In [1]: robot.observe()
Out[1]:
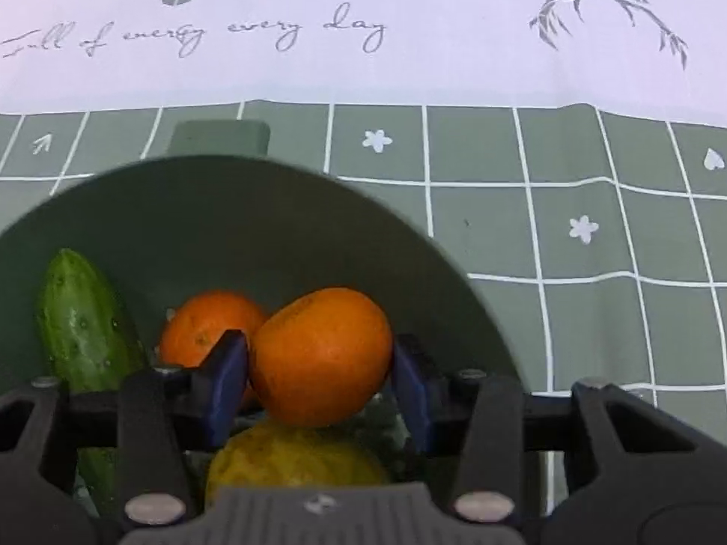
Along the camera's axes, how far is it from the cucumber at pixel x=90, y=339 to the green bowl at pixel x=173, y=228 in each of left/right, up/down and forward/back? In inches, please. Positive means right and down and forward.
0.9, -1.4, 0.9
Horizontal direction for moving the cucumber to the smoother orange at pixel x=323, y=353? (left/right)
right
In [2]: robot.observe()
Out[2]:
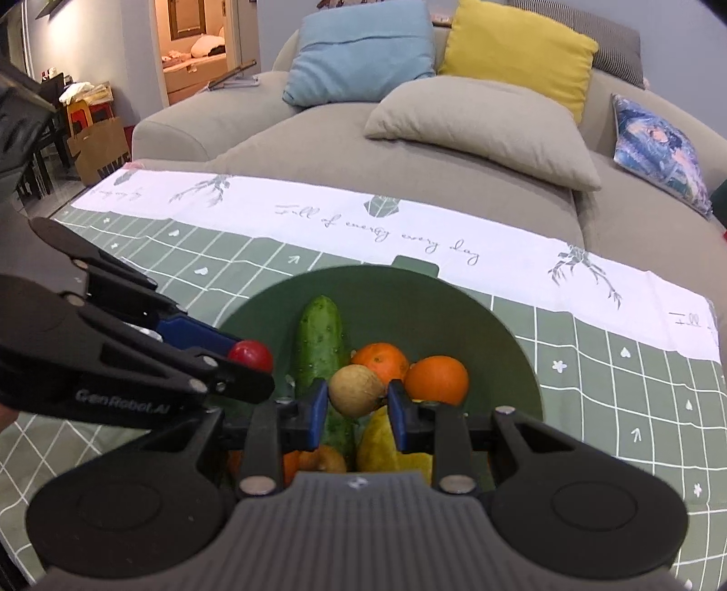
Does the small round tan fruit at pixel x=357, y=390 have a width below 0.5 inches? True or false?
False
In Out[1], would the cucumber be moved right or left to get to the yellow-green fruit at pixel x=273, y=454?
right
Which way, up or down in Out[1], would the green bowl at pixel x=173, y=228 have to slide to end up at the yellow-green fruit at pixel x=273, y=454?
down
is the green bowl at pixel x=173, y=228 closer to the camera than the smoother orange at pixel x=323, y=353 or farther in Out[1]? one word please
farther
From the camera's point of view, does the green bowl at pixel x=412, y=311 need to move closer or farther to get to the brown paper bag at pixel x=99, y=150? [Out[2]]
farther
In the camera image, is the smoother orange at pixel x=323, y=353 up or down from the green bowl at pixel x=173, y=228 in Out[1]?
down
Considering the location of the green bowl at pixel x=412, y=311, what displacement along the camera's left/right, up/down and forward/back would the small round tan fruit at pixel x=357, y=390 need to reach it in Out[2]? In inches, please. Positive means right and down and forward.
1.5, -1.3, 3.8
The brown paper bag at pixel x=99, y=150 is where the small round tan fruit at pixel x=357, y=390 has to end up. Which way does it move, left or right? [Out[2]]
left
